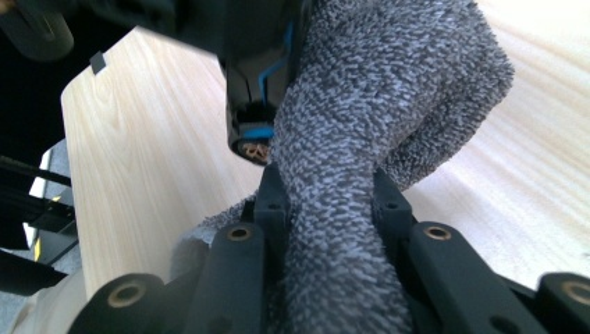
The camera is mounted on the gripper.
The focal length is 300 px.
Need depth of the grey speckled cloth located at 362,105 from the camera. Approximately 8.1 cm.
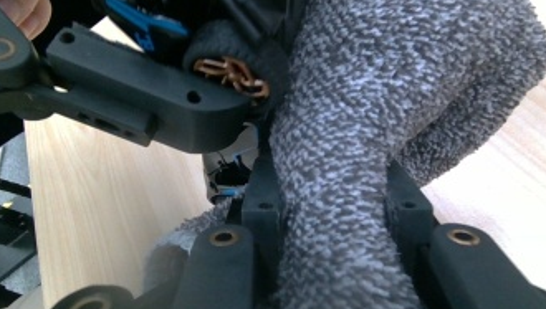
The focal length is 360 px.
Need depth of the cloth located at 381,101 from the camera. Approximately 8.0 cm.
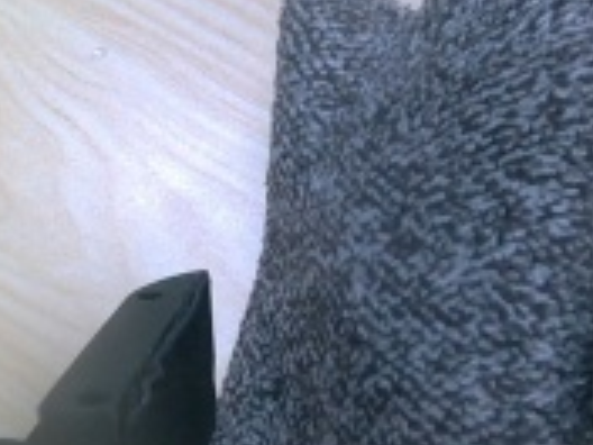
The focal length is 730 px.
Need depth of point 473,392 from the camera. Approximately 7.5 cm.
